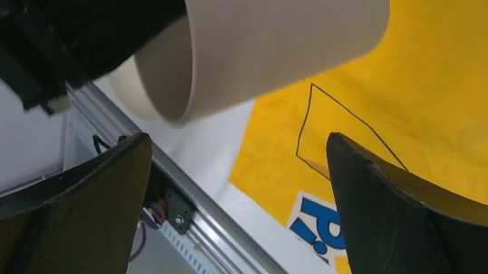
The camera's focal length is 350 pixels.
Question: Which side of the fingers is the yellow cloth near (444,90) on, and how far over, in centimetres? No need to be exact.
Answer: Probably 17 cm right.

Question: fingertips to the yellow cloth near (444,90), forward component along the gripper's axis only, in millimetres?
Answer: The yellow cloth near (444,90) is 105 mm ahead.

